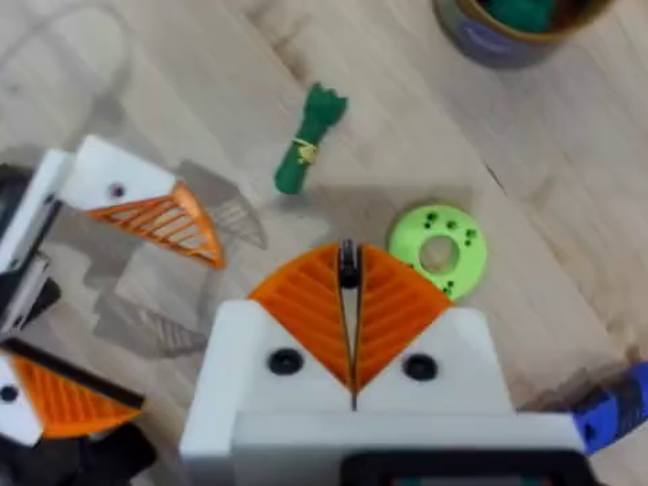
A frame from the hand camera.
Q1. Can you tell if point (x=267, y=112) is closer to the camera than point (x=146, y=213)?
A1. Nope.

Q2. Can you tell if point (x=512, y=213) is closer to the camera than point (x=122, y=200)?
A2. Nope.

Q3. Range to point (x=72, y=64) (cm)? Answer in a sentence.
A3. In this image, the depth of point (x=72, y=64) is roughly 43.7cm.

Q4. What is the distance between the camera and point (x=357, y=158) (cm)? Answer in a sentence.
A4. Looking through the camera, point (x=357, y=158) is about 45.0cm away.

Q5. What is the distance between the camera and point (x=277, y=54) (cm)? Answer in a sentence.
A5. From the viewpoint of this photo, point (x=277, y=54) is 44.0cm away.

